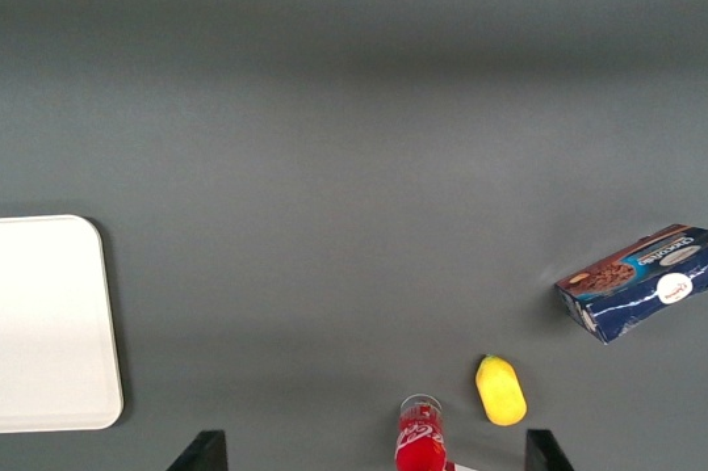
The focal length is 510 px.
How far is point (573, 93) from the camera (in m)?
0.571
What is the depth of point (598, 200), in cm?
58.5
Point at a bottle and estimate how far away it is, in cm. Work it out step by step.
Location: (420, 451)
Edges: (396, 456), (445, 456)
Apparent span = 445 - 396 = 49 px
Real span ≈ 5.0 cm
Depth = focal length * real span / apparent span = 510 * 5.0 / 49 = 52.0 cm
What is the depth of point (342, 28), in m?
0.567
